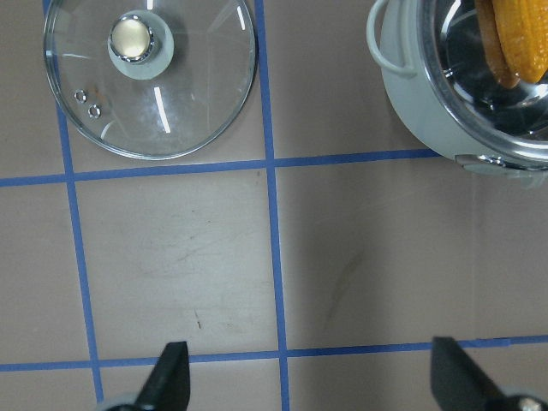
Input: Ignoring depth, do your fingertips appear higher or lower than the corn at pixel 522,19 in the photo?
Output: Lower.
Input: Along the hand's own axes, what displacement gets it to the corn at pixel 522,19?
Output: 21.0 cm right, 20.5 cm up, 21.6 cm forward.
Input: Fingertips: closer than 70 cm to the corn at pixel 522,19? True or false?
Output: True.
